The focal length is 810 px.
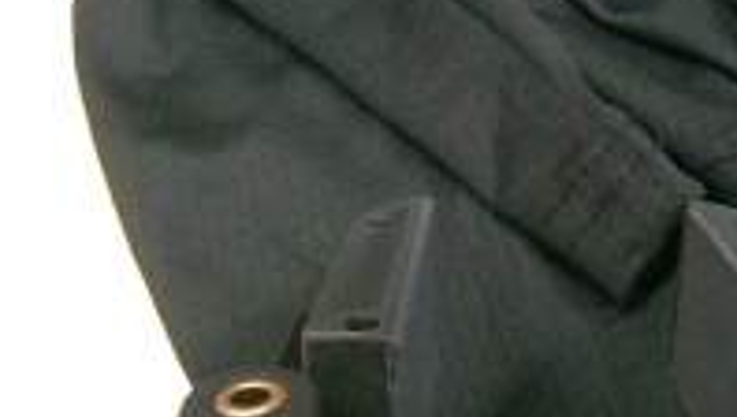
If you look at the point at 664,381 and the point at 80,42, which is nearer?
the point at 664,381

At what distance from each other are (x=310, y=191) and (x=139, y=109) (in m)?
0.04

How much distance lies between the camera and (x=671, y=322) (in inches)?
4.39

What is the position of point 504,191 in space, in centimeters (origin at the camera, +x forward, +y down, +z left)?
(12.6, -0.3, -2.2)

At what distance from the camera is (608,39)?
0.507 ft

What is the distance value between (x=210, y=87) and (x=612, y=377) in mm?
97

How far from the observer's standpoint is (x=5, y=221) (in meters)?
0.16

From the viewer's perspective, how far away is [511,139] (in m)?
0.13

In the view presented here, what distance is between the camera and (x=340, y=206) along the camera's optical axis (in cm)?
13.9

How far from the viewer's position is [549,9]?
164 millimetres

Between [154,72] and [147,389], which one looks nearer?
[147,389]

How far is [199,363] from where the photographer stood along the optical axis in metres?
0.12

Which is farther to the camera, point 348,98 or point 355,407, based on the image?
point 348,98

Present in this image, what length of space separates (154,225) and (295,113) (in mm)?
34

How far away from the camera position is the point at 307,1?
165 mm

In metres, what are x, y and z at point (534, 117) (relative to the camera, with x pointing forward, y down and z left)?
(0.126, -0.014, -0.026)

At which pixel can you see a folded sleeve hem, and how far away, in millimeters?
(608, 195), 114 millimeters

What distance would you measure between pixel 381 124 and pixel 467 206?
0.094ft
